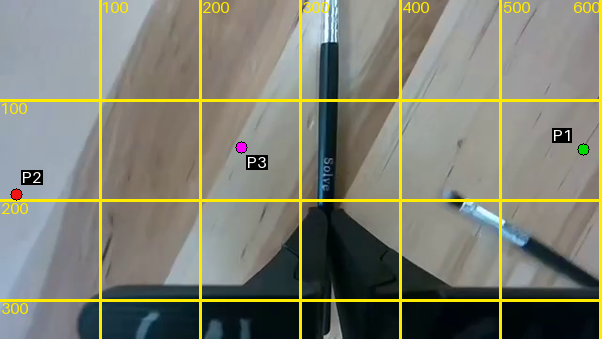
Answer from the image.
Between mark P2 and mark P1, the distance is twenty centimetres.
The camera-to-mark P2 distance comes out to nine centimetres.
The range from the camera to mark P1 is eleven centimetres.
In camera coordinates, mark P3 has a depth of ten centimetres.
